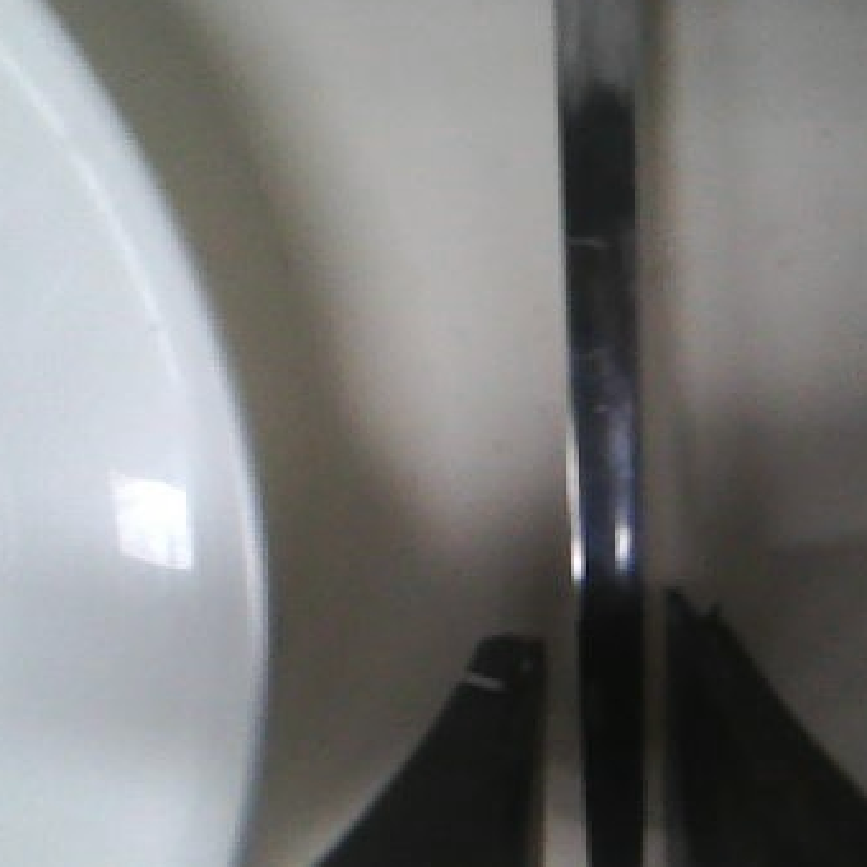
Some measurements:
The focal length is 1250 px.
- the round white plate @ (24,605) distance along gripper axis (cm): 1.8
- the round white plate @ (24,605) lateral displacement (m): 0.062 left
